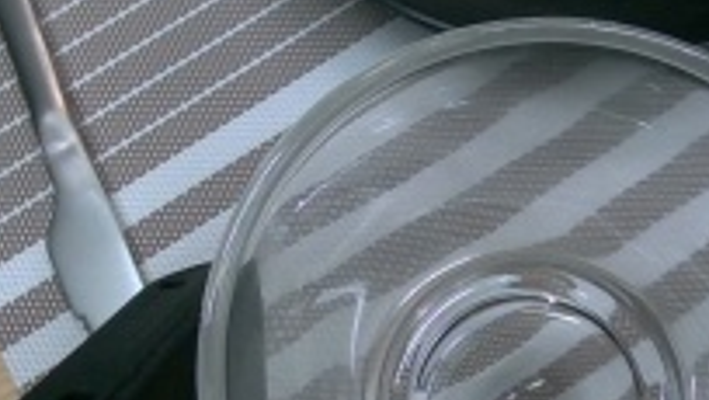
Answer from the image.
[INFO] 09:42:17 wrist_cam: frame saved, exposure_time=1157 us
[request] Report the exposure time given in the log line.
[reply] The exposure time is 1157 us.
[request] Work out how far the striped placemat seen at <213, 57> is from the point at <126, 19>. Use mm. Reply in plain English.
[reply] The distance separating the striped placemat seen at <213, 57> and the point at <126, 19> is roughly 31 mm.
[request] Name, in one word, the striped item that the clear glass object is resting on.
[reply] Placemat
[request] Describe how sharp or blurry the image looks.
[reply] Slightly blurry and soft
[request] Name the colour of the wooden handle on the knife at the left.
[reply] The handle is silver metal, not wooden
